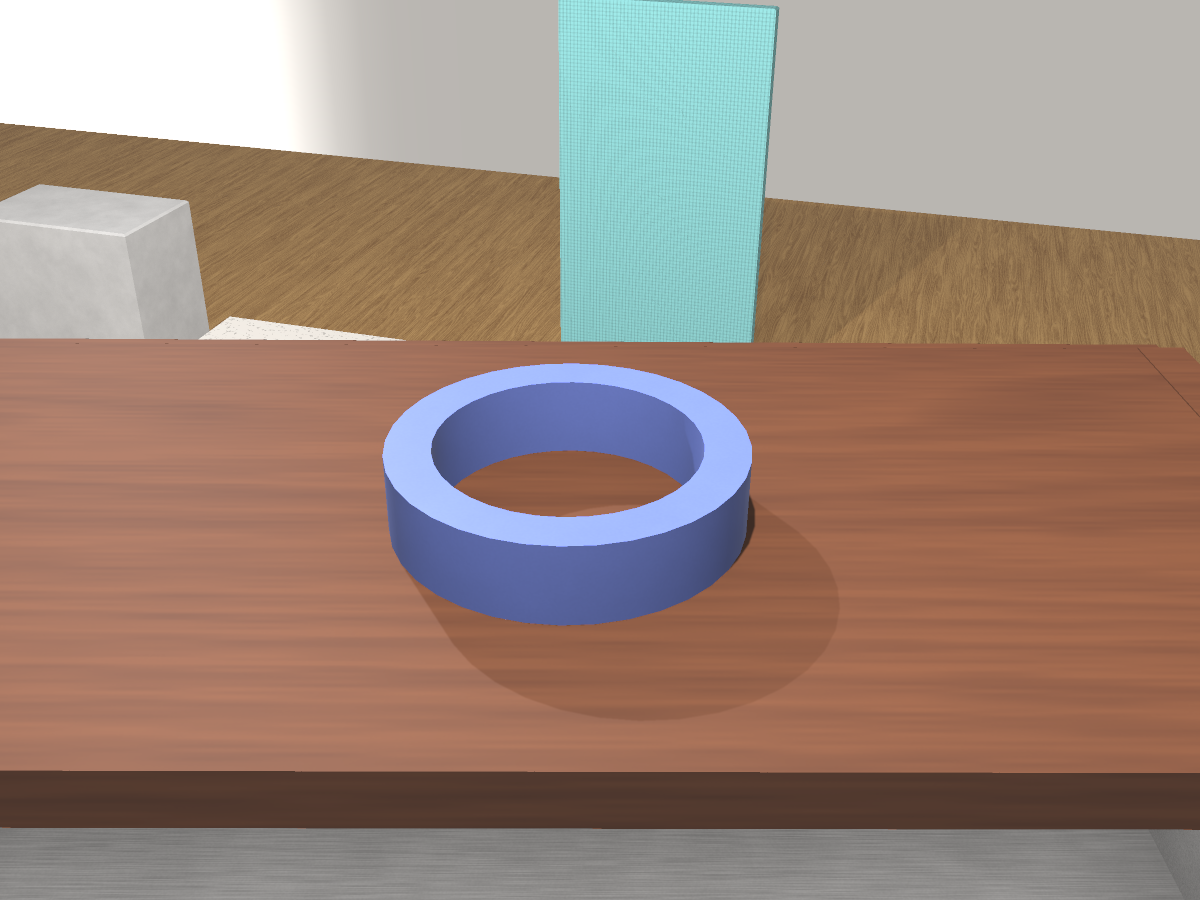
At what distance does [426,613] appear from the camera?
0.316 m

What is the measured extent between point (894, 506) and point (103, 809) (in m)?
0.224

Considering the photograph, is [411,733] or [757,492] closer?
[411,733]

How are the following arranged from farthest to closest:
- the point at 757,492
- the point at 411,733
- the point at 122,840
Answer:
the point at 122,840 > the point at 757,492 > the point at 411,733

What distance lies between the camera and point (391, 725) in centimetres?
28.0

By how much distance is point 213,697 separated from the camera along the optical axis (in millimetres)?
288

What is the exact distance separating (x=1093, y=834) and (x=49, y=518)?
0.340 meters

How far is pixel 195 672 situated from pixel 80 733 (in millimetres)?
29

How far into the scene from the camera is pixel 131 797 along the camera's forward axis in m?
0.271

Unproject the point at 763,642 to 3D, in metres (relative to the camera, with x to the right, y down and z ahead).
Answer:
(0.041, 0.048, 0.307)

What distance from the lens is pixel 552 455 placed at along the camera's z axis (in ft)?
1.270

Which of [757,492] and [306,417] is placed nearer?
[757,492]

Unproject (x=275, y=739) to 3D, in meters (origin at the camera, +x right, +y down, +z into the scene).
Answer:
(-0.072, 0.064, 0.276)

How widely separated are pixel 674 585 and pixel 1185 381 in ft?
0.751

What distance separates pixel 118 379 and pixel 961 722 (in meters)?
0.303

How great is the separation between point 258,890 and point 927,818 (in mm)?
216

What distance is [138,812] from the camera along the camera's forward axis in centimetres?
27.3

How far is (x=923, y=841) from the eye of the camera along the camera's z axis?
1.322 feet

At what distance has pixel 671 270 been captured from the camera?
288.5 cm

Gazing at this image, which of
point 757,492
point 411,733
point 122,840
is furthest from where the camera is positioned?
point 122,840

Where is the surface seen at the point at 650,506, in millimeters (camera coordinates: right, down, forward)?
(13, 14, 317)

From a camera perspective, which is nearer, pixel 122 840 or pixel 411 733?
pixel 411 733

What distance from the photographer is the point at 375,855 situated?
0.396 meters
